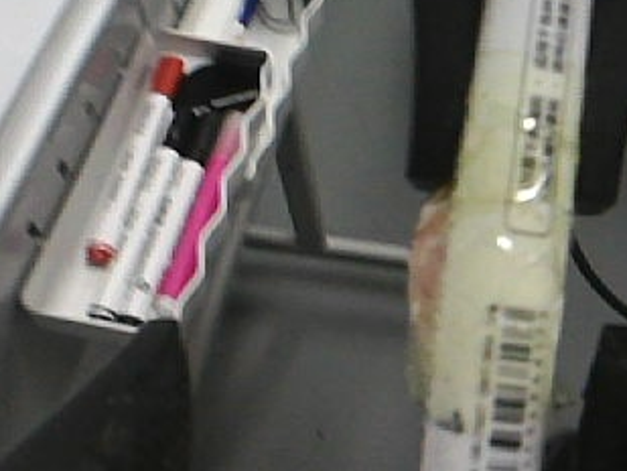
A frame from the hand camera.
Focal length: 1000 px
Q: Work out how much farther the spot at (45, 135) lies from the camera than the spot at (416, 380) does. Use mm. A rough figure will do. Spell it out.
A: Two hundred ninety-nine millimetres
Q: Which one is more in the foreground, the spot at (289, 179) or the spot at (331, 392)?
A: The spot at (289, 179)
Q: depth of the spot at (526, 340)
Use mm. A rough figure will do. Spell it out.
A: One hundred twenty-three millimetres
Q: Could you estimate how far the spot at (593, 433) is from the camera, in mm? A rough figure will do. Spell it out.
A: One hundred twelve millimetres
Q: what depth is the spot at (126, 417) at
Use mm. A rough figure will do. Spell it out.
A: Ninety-three millimetres
